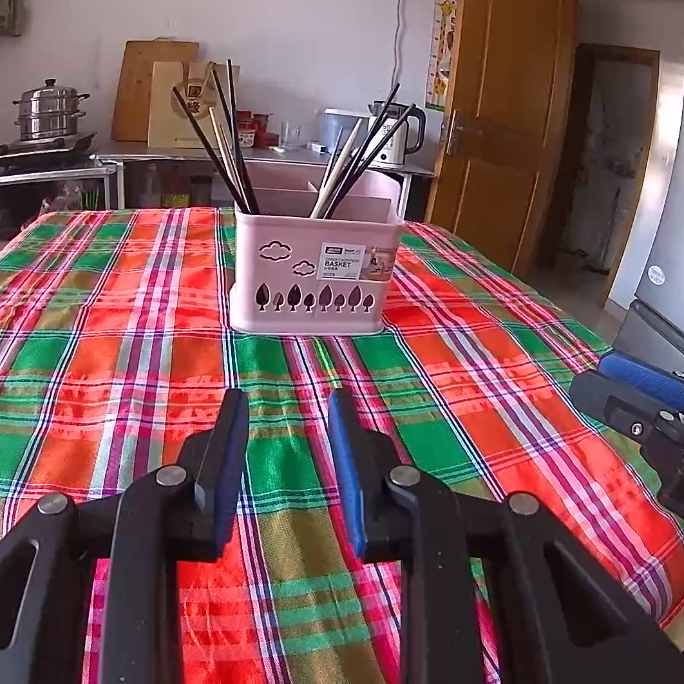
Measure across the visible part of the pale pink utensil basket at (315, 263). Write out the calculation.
True span: about 13.9 cm
Edge pixels: (236, 245), (395, 258)
Apparent span = sqrt((395 - 236)^2 + (258 - 245)^2) = 160 px
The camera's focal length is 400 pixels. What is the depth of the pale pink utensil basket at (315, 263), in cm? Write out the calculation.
Depth = focal length * true span / apparent span = 400 * 13.9 / 160 = 34.8 cm
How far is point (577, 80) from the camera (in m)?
2.216
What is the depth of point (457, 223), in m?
1.530
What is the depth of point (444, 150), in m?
1.350
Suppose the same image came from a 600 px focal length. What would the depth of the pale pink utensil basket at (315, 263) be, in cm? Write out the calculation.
Depth = focal length * true span / apparent span = 600 * 13.9 / 160 = 52.1 cm
